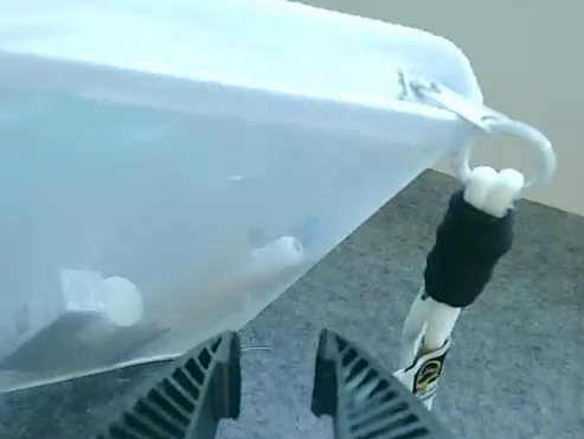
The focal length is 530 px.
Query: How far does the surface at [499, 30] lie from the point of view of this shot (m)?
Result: 0.396 m.
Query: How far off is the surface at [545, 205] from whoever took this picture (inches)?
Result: 18.0 in.
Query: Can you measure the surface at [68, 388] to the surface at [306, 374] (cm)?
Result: 12.3 cm.
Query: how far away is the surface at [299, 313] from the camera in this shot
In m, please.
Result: 0.322 m.
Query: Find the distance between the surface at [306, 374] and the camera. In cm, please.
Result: 29.1 cm.
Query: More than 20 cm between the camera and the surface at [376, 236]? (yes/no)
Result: Yes.
